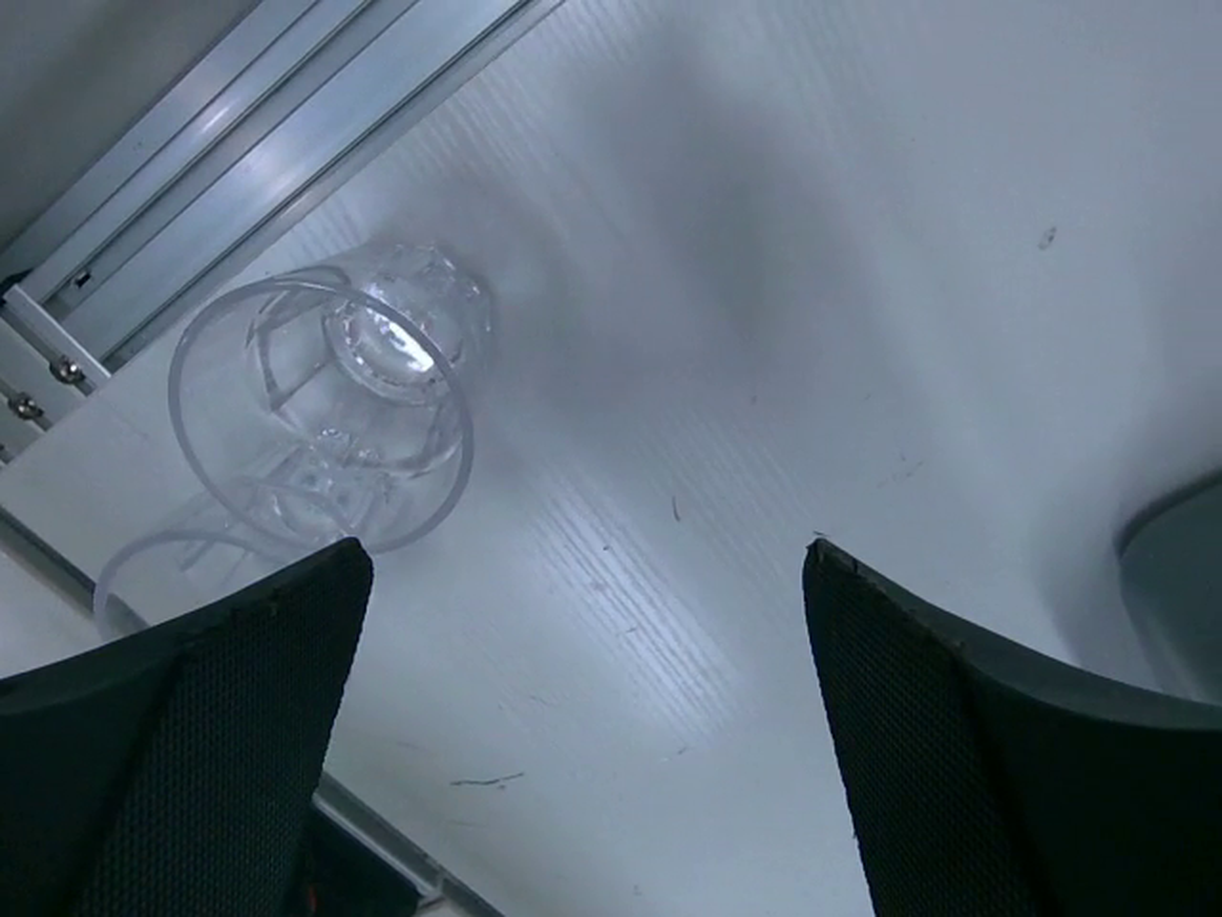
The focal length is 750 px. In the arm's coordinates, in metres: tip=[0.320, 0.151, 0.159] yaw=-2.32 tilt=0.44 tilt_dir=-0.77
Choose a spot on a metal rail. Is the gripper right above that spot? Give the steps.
Metal rail: pixel (228, 153)
Going straight down, the gripper lands at: (595, 340)
Error right in the picture ≈ -0.133 m
Error up in the picture ≈ 0.065 m
Picture right, in the arm's axes = (cos(yaw), sin(yaw)) = (cos(-2.32), sin(-2.32)) = (-0.681, -0.732)
Picture up, in the arm's axes = (-sin(yaw), cos(yaw)) = (0.732, -0.681)
Move = error right * picture right + error up * picture up = -0.133 * (-0.681, -0.732) + 0.065 * (0.732, -0.681) = (0.138, 0.053) m
New position = tip + move = (0.320, 0.151) + (0.138, 0.053) = (0.458, 0.204) m
Length of the move = sqrt(0.138^2 + 0.053^2) = 0.148 m
Lined up (within 0.02 m)? 0.148 >= 0.02, so no
